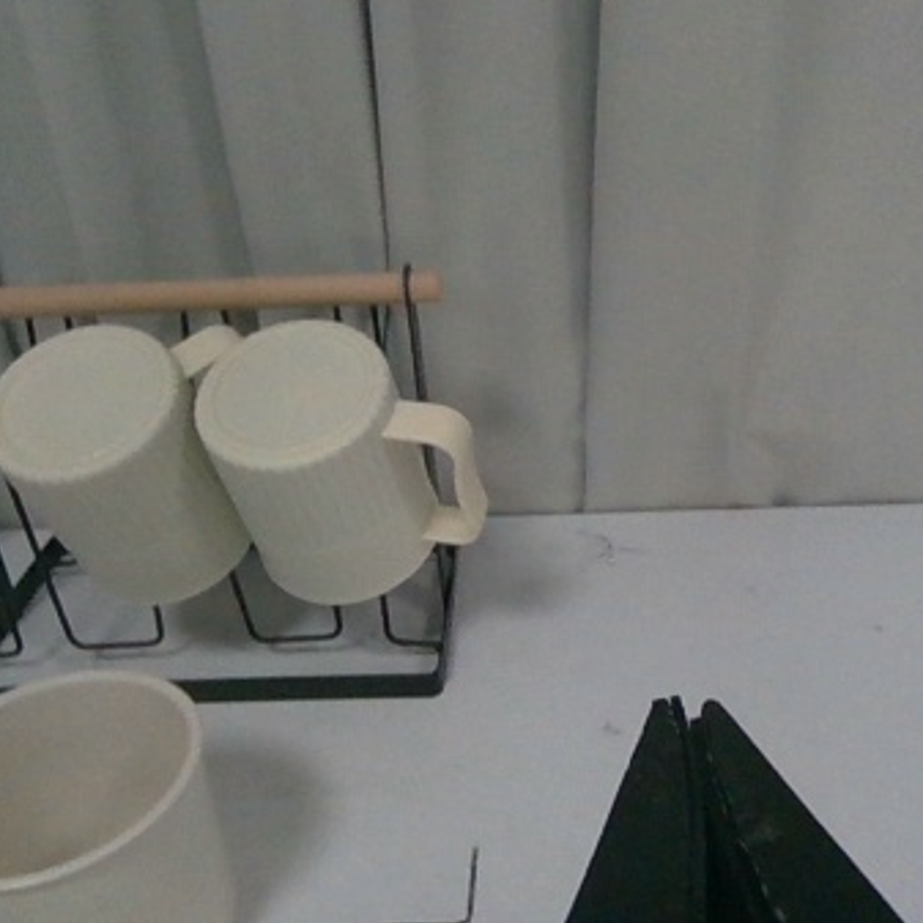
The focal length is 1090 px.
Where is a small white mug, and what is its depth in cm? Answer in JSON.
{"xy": [313, 436], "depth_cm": 40.2}
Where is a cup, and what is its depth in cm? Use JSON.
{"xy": [56, 839], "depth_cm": 39.2}
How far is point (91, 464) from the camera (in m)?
0.398
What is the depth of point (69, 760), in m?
0.389
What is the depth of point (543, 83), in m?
0.482
